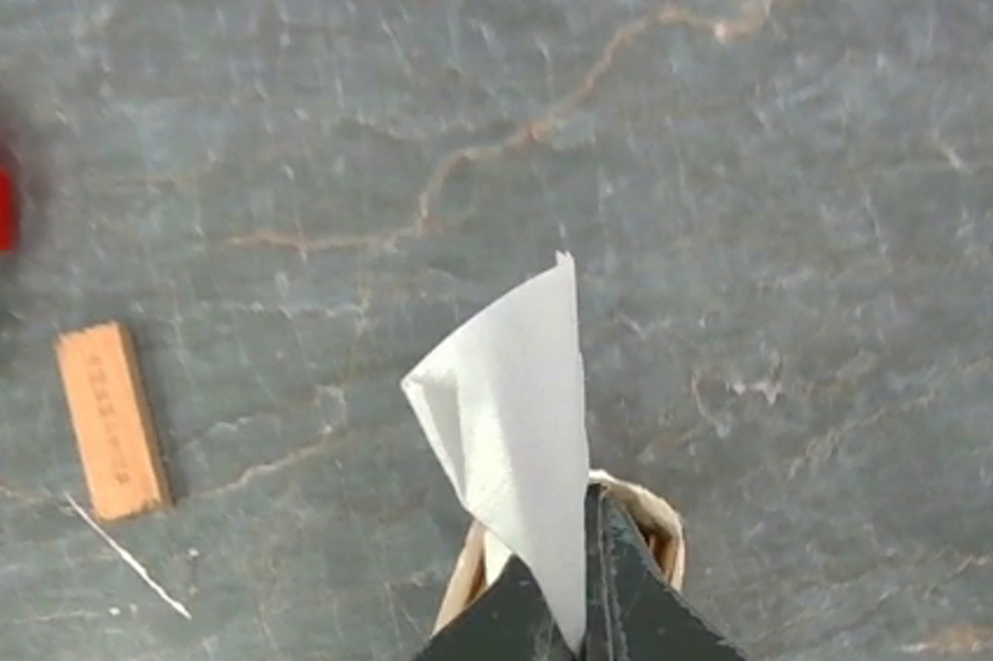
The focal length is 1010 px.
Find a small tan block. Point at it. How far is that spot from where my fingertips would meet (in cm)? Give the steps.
Where the fingertips would meet: at (582, 516), depth ≈ 15.0 cm
Small tan block: at (92, 351), depth ≈ 38.5 cm
Ahead = object depth - fingertip depth = 38.5 - 15.0 = 23.5 cm
Right of the fingertips ≈ -19.0 cm
Down from the fingertips ≈ -3.6 cm
Total distance = sqrt(ahead^2 + right^2 + down^2) = sqrt(23.5^2 + (-19.0)^2 + (-3.6)^2) = 30.4 cm
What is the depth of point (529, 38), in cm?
44.2
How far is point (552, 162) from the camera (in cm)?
43.0
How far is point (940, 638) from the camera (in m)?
0.399
